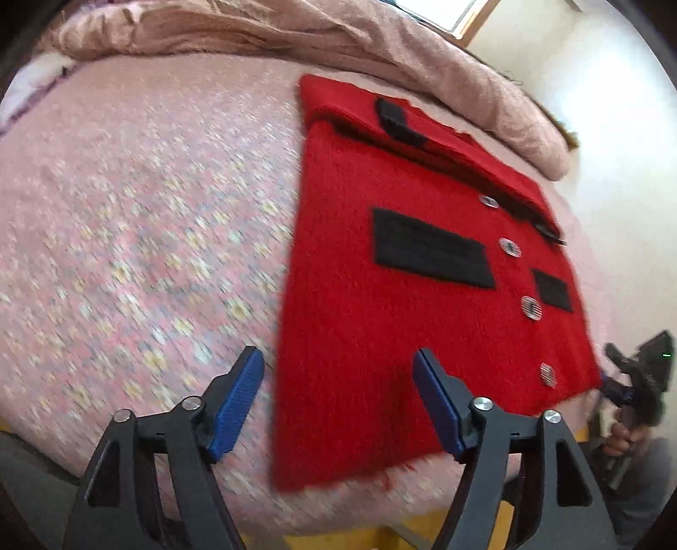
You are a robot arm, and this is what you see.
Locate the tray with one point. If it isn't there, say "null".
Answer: null
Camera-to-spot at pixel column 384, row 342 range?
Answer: 12.8 centimetres
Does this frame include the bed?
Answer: yes
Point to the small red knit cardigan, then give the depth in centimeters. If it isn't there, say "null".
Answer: column 381, row 321, 13.3 centimetres
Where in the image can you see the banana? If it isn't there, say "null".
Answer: null
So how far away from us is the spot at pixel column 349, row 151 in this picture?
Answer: 19.8 centimetres
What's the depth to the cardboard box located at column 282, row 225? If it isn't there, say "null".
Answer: null
